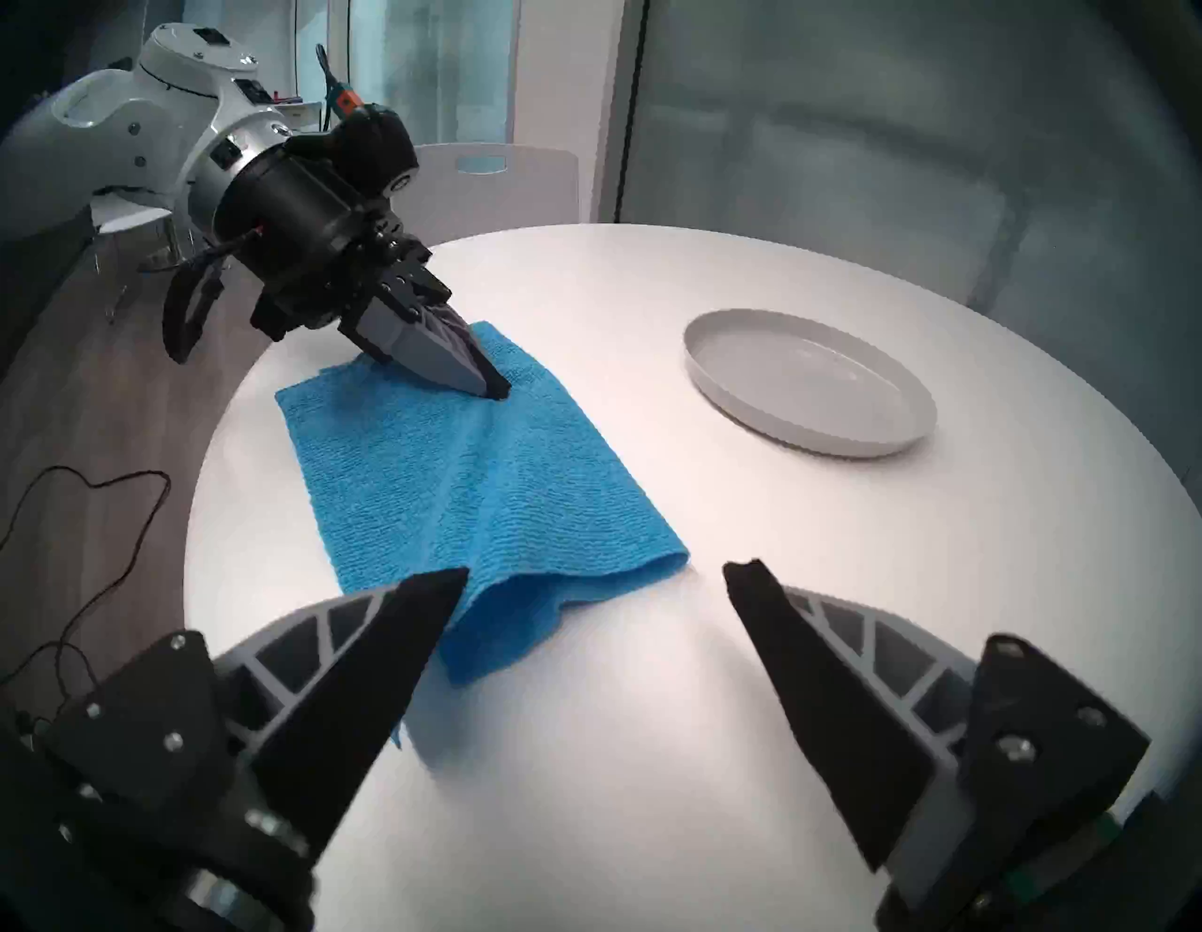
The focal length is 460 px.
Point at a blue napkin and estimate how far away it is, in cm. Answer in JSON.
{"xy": [423, 477], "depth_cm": 21.4}
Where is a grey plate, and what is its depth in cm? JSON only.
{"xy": [799, 380], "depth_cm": 33.5}
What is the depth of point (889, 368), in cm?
34.1
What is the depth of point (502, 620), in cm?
16.3
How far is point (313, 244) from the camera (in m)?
0.194
